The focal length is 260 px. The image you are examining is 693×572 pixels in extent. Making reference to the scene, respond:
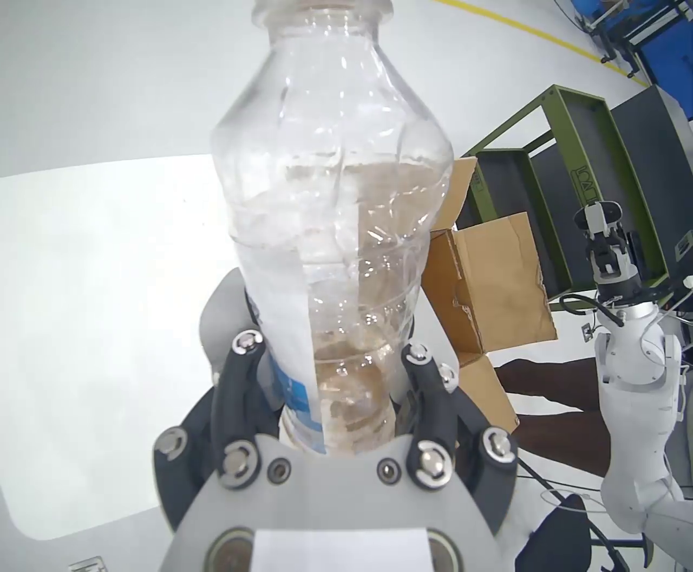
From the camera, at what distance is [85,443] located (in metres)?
0.37

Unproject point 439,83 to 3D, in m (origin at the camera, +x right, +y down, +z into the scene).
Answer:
(0.687, -1.357, 1.639)

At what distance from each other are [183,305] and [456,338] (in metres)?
0.51

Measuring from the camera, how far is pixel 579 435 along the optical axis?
0.69 meters

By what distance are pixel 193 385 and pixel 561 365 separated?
1.16 metres

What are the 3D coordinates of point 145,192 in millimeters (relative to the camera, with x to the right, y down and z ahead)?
(-346, -174, 451)

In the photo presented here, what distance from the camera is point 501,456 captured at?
0.210 ft

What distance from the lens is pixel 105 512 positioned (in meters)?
0.36

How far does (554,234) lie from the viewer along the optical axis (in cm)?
106.2

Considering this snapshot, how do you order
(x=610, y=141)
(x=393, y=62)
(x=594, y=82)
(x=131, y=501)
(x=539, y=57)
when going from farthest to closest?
(x=594, y=82)
(x=539, y=57)
(x=393, y=62)
(x=610, y=141)
(x=131, y=501)

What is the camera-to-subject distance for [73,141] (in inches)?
35.38

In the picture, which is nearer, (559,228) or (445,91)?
(559,228)

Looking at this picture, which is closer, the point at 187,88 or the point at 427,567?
the point at 427,567

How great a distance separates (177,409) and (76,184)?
16.72 inches

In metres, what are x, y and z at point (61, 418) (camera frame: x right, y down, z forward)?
(-0.430, 0.203, 0.365)

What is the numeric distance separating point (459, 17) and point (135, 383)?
9.901ft

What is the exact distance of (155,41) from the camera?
1.05 meters

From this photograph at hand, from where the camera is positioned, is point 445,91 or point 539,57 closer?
point 445,91

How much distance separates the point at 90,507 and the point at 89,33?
1.72 meters

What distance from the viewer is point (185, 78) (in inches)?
42.41

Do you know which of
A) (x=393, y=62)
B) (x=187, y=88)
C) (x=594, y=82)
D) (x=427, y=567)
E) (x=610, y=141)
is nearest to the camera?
(x=427, y=567)

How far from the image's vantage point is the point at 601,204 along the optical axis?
0.37m

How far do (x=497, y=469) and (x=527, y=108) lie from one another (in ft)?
3.54
